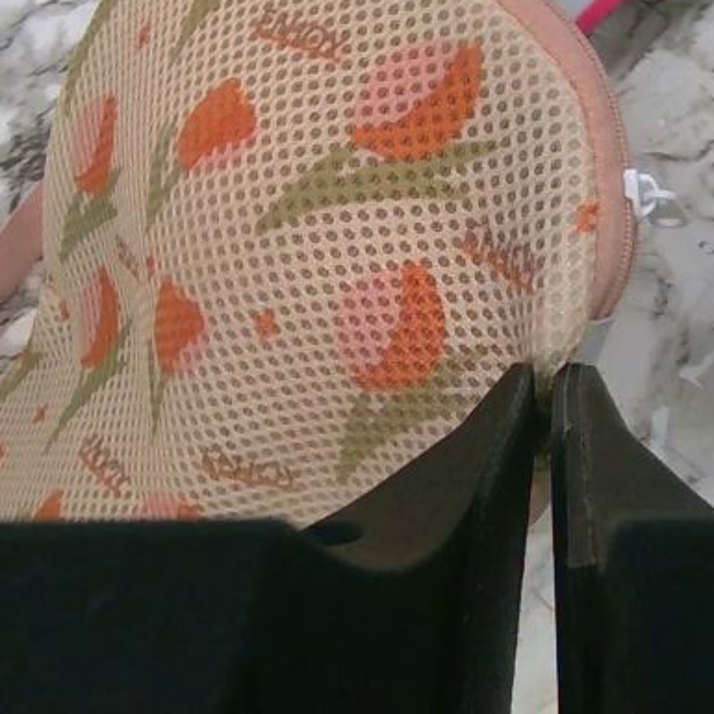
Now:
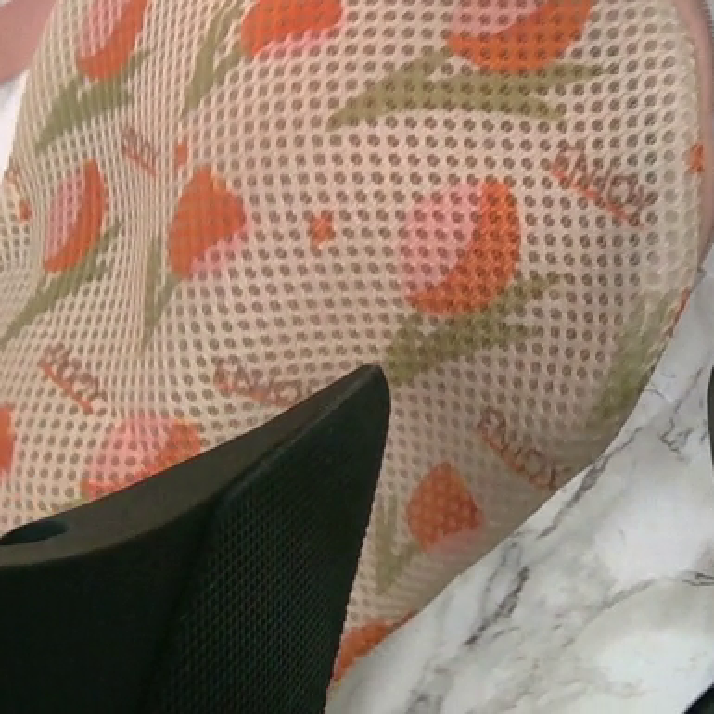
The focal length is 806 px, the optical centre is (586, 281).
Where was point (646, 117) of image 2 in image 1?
moved
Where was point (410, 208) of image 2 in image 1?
moved
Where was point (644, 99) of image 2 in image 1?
moved
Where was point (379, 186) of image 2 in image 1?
moved
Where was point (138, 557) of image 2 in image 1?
on the gripper
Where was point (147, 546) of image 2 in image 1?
on the gripper
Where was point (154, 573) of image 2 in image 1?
on the gripper
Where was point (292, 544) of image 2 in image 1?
on the gripper
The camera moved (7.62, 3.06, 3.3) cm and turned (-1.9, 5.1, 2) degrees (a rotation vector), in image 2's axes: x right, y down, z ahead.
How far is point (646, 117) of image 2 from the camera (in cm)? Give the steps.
In image 1: it moved, so can't triangulate
Depth ≈ 14.3 cm
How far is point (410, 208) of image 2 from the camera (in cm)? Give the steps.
In image 1: it moved, so can't triangulate
Depth ≈ 14.8 cm
